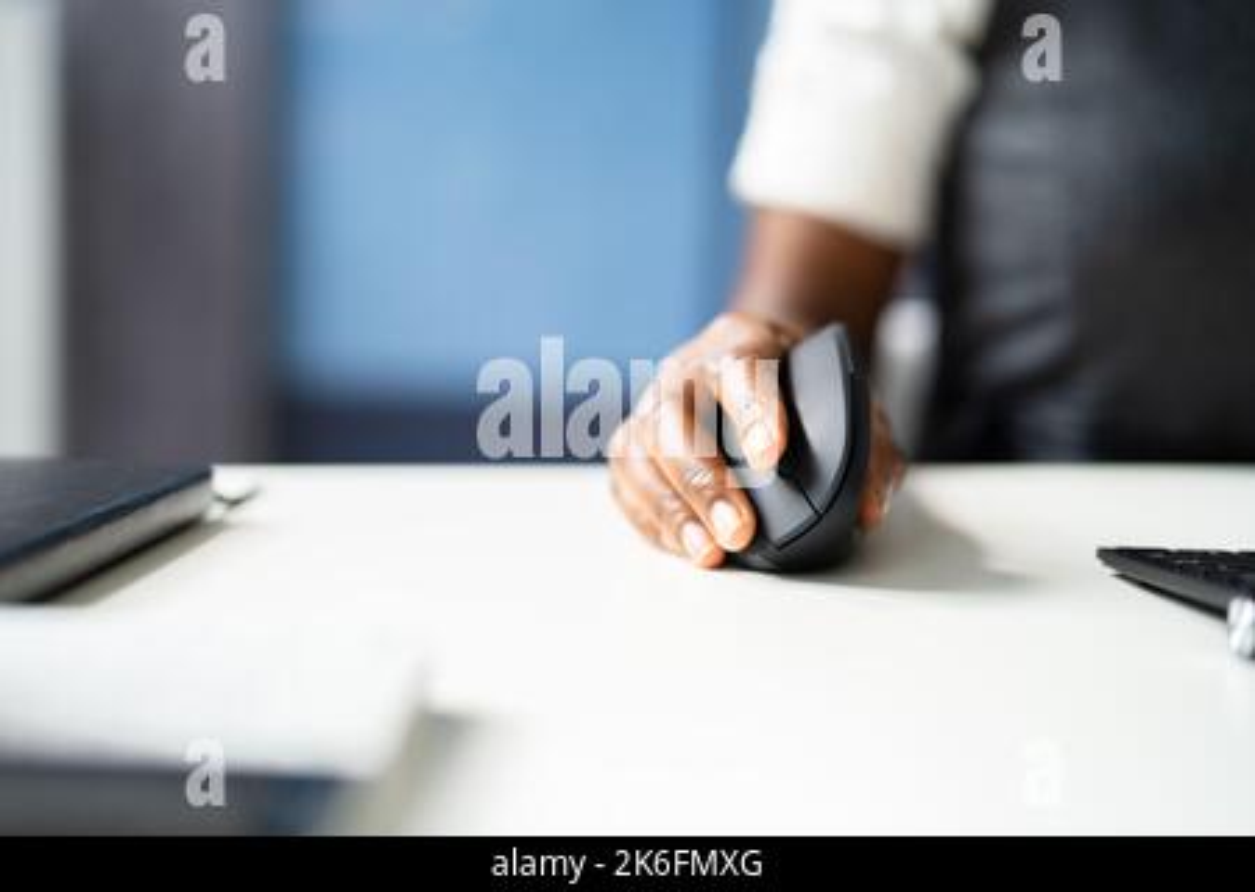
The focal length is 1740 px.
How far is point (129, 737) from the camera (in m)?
0.404
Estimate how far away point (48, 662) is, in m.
0.413
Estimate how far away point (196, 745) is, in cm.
40.2
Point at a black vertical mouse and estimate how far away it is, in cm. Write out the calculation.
Location: (812, 461)
Edges: (790, 572), (838, 327)
Size in the image = √((838 − 790)² + (572 − 327)²) = 250 px
Physical size ≈ 8.0 cm
Distance = focal length × physical size / size in the image = 1740 × 8.0 / 250 = 55.7 cm
